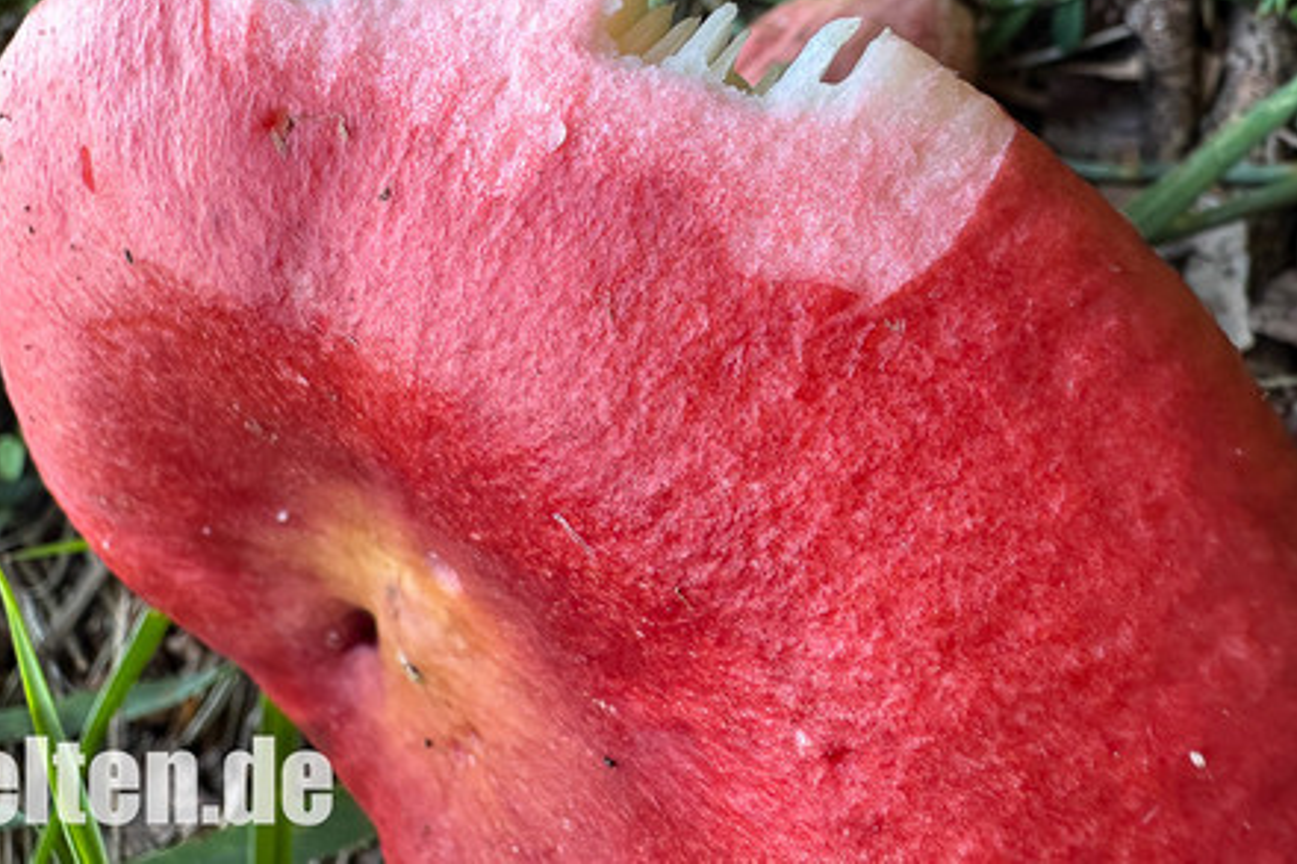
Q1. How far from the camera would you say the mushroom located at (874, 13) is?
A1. about 8.2 in

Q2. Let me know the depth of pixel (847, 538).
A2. about 6.0 in

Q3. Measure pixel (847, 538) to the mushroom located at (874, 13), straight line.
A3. about 2.6 in

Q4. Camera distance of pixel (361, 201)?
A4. about 6.4 in

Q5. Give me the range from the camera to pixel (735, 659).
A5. about 6.2 in

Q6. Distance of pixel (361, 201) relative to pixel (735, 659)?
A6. about 1.6 in

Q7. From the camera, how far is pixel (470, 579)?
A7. about 6.7 in

